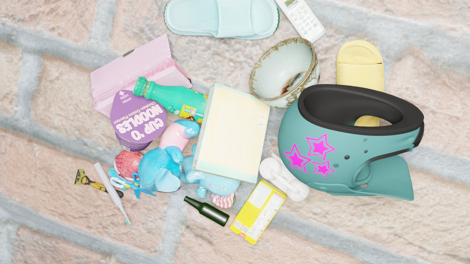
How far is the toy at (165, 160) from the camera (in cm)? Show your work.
Edge pixels: (178, 119), (154, 191)
True span ≈ 17.1 cm
Span in pixels = √((178 - 154)² + (191 - 119)²) = 76 px
Focal length ≈ 340 px
Depth = focal length × true span / span in pixels = 340 × 17.1 / 76 = 76.5 cm
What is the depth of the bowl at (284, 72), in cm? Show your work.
Edge pixels: (252, 94), (313, 45)
True span ≈ 16.9 cm
Span in pixels = √((313 - 252)² + (94 - 45)²) = 78 px
Depth = focal length × true span / span in pixels = 340 × 16.9 / 78 = 73.7 cm
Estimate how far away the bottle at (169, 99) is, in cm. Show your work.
Edge pixels: (135, 85), (204, 110)
True span ≈ 16.8 cm
Span in pixels = √((204 - 135)² + (110 - 85)²) = 73 px
Depth = focal length × true span / span in pixels = 340 × 16.8 / 73 = 78.2 cm
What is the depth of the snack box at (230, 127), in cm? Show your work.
Edge pixels: (242, 91), (223, 176)
True span ≈ 19.2 cm
Span in pixels = √((242 - 223)² + (176 - 91)²) = 87 px
Depth = focal length × true span / span in pixels = 340 × 19.2 / 87 = 75.0 cm
